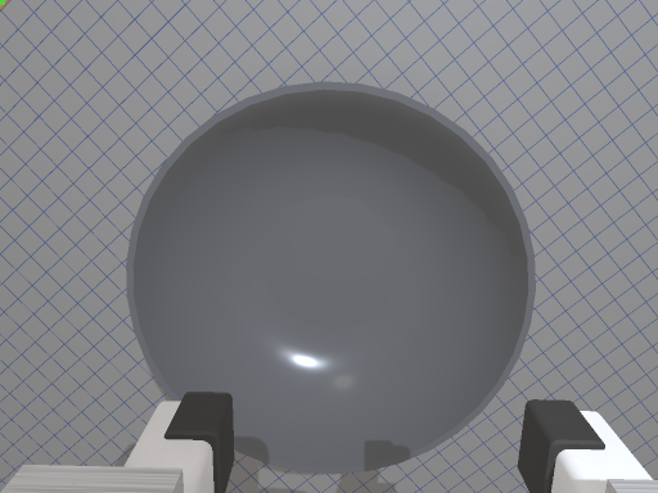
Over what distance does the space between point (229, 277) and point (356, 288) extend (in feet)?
0.210

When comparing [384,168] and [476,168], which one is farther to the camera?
[384,168]

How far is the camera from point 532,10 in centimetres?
25.5

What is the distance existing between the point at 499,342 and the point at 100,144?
0.690ft

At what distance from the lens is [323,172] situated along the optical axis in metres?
0.269

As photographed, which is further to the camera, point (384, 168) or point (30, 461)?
point (30, 461)

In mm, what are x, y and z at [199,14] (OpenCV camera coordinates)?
(-60, -107, 260)

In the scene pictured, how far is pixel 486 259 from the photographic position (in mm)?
254

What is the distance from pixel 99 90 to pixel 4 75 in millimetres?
46

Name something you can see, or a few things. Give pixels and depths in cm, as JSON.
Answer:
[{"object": "bowl", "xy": [333, 275], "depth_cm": 28.2}]

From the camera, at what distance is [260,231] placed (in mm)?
277

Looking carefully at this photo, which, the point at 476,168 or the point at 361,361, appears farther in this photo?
the point at 361,361

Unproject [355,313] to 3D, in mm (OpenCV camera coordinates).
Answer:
(13, 34, 287)

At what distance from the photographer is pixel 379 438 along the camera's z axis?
0.262 m

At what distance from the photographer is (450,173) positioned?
0.246 m

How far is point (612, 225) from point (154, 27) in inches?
9.44

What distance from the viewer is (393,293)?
28.3 centimetres

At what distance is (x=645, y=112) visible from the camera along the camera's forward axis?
26.4cm
